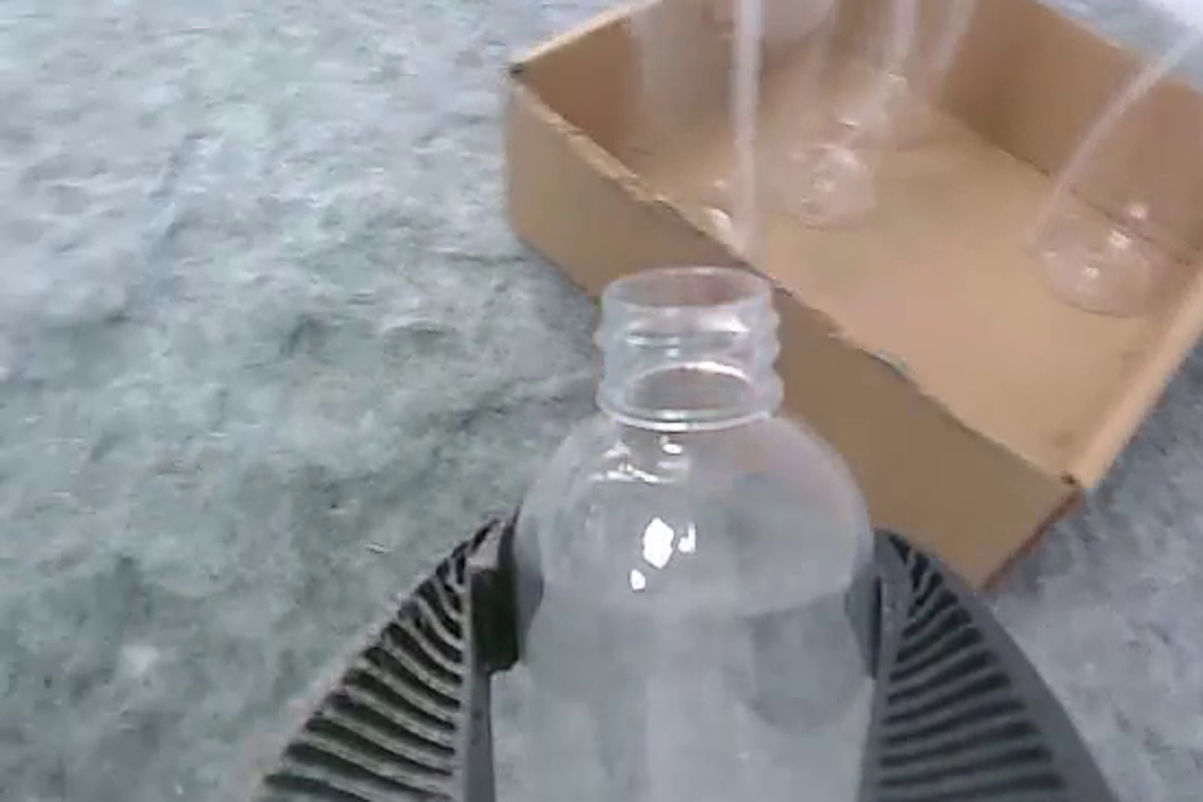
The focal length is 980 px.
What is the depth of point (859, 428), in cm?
21.3
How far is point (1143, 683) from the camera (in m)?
0.221
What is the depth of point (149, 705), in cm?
17.9
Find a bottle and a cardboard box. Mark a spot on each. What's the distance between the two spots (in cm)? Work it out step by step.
Bottle: pixel (694, 539), depth ~ 11.0 cm
Cardboard box: pixel (951, 304), depth ~ 28.4 cm
Offset across the image ~ 7.8 cm
Depth offset = 28.4 - 11.0 = 17.4 cm
Distance = sqrt(offset across the image**2 + depth offset**2) = sqrt(7.8**2 + 17.4**2) = 19.1 cm
